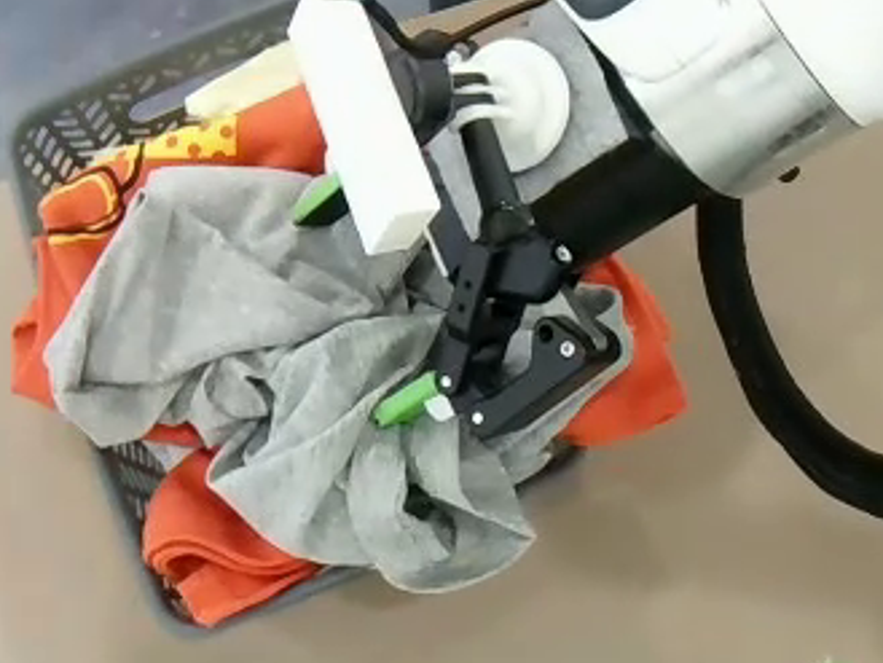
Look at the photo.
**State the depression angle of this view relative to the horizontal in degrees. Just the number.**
73

